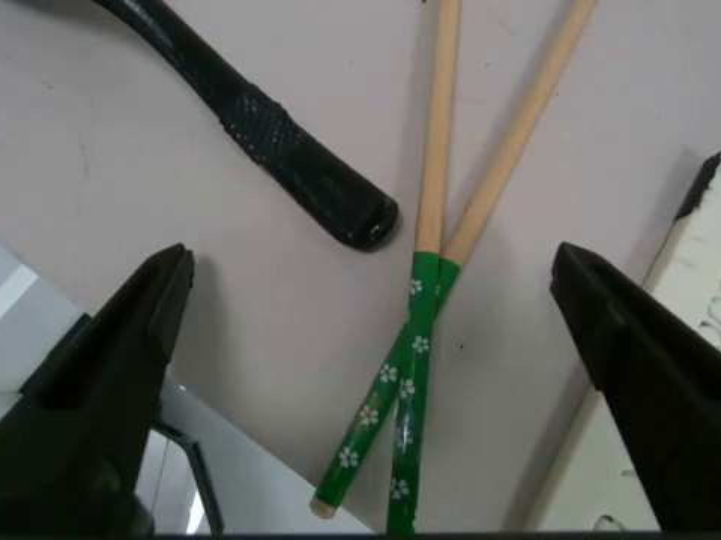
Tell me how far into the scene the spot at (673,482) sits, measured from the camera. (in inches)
3.2

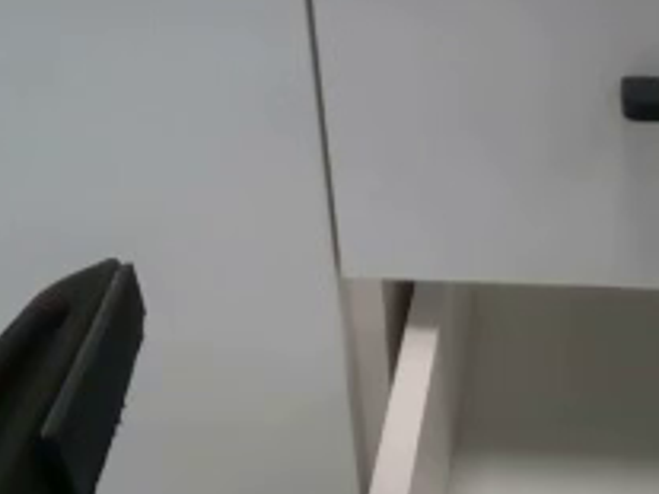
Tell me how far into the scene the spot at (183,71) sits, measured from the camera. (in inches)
19.7

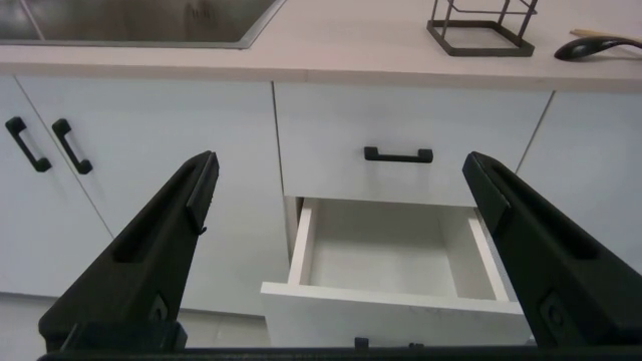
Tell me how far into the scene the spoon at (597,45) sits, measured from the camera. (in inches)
17.7

